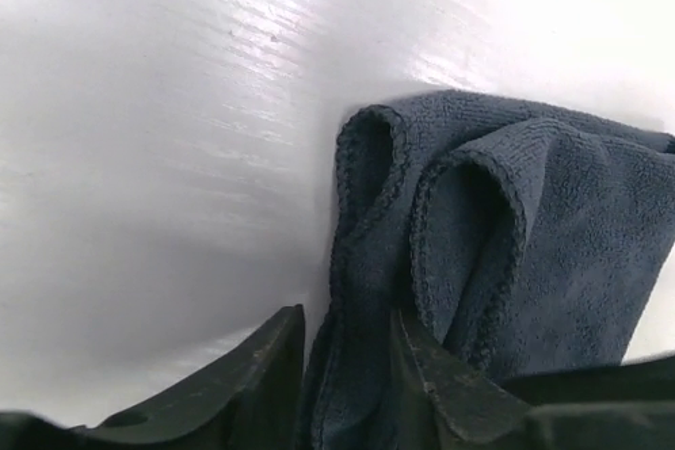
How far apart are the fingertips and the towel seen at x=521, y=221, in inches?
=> roughly 2.1 in
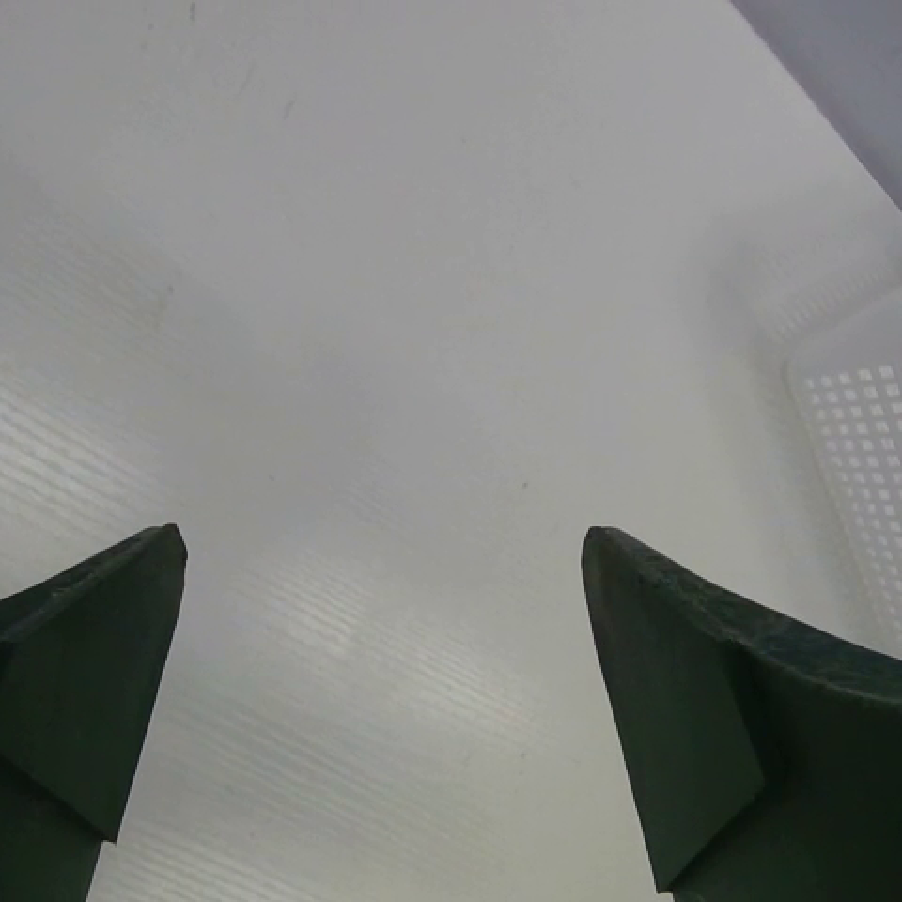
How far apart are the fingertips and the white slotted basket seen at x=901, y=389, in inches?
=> roughly 14.3 in
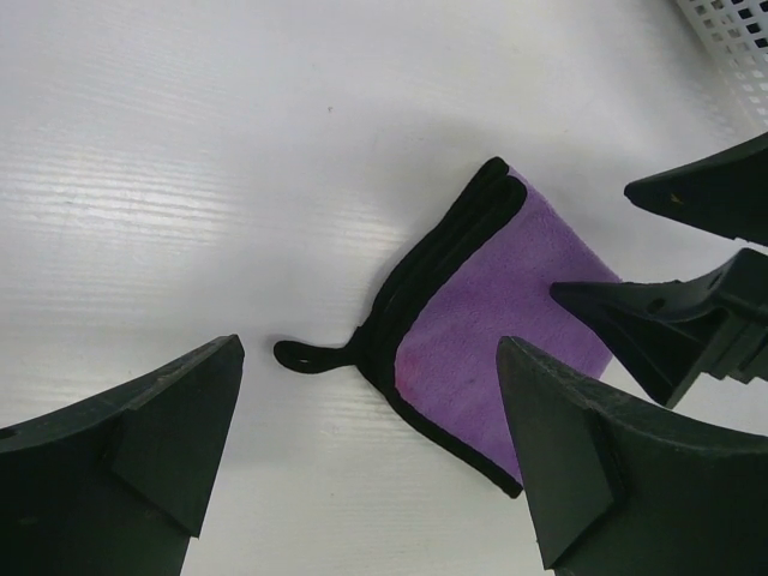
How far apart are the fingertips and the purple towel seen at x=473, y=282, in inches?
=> roughly 5.0 in
